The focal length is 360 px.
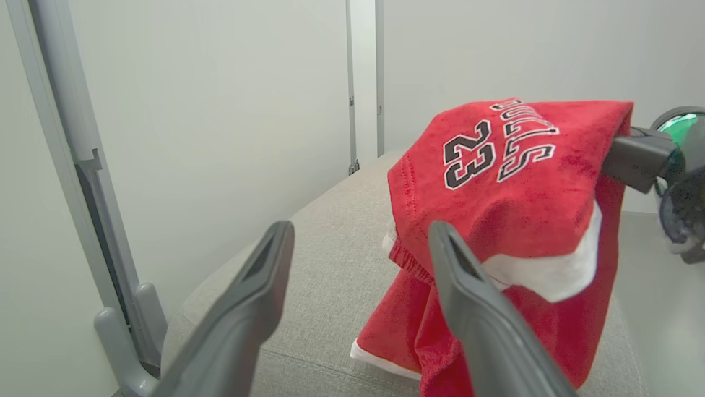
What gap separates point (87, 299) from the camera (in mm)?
589

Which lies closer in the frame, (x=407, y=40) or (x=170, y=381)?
(x=170, y=381)

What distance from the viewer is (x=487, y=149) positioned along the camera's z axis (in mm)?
180

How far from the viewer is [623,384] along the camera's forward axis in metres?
0.291

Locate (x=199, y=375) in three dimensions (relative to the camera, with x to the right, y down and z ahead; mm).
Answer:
(-27, 32, 63)

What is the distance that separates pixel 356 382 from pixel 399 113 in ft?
3.628

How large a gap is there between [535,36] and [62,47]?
1131mm

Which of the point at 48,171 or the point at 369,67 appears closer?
the point at 48,171

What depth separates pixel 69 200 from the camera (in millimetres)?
554

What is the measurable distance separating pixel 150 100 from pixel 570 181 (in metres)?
0.714

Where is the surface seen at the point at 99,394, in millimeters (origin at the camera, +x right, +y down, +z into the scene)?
(-442, 342, 614)

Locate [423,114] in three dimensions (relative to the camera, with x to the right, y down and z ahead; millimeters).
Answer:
(260, -302, 1266)

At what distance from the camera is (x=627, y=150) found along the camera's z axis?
0.563 ft

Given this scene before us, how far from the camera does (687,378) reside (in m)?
0.656

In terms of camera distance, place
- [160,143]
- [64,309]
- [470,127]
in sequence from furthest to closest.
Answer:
[160,143] > [64,309] > [470,127]

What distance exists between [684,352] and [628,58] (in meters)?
0.790

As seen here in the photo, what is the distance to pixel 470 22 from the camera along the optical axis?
108.8 cm

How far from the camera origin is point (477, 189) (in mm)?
172

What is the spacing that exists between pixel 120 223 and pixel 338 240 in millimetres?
400

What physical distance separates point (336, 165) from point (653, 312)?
44.13 inches

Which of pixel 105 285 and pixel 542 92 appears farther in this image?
pixel 542 92

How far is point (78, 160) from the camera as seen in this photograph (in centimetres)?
56.7

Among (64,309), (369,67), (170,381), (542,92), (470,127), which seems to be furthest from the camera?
(369,67)
